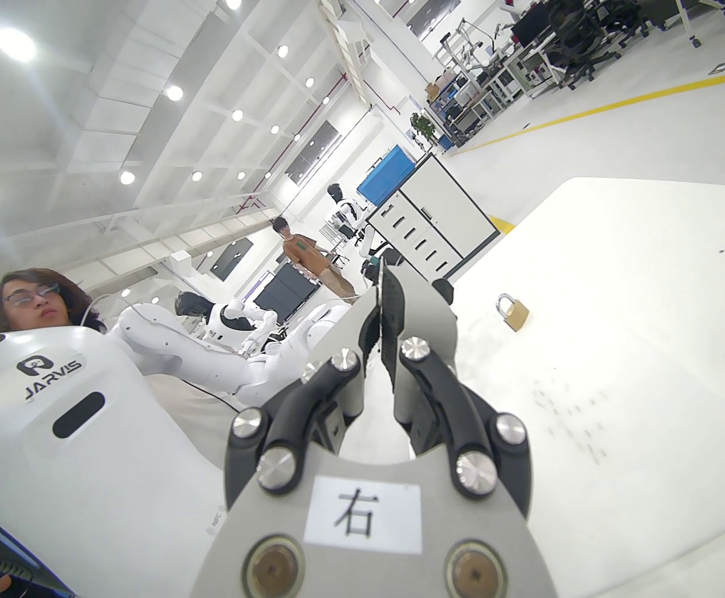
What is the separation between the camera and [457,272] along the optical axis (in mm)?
2451

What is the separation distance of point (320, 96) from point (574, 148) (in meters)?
5.687

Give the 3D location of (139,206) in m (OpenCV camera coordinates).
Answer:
(-3.713, -1.247, 4.117)

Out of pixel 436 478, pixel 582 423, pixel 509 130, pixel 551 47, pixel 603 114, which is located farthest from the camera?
pixel 509 130

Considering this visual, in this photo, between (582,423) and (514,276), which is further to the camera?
(514,276)

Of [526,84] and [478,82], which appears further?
[478,82]

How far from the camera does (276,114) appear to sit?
5.530 metres

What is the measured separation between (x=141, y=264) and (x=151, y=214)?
34.18 inches

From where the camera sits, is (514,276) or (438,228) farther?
(438,228)

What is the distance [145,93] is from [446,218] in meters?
3.825

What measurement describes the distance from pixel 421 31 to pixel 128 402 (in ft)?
24.854

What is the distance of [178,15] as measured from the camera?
2.587 meters

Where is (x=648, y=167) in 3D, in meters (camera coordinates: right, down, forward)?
(1.587, -0.664, 1.453)

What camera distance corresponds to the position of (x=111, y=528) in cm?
27.7

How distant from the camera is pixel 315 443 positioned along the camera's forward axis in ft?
0.220

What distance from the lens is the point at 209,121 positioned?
13.464ft

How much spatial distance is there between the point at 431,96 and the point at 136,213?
5.560 m

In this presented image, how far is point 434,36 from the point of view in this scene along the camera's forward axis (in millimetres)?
5367

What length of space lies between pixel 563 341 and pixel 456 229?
212.5 centimetres

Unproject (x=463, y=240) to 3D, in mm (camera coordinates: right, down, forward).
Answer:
(822, -387, 2374)

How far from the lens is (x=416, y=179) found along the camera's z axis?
2.255 meters

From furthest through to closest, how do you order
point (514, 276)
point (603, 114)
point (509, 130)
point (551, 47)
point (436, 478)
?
point (509, 130) → point (551, 47) → point (603, 114) → point (514, 276) → point (436, 478)

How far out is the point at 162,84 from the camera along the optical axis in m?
3.063
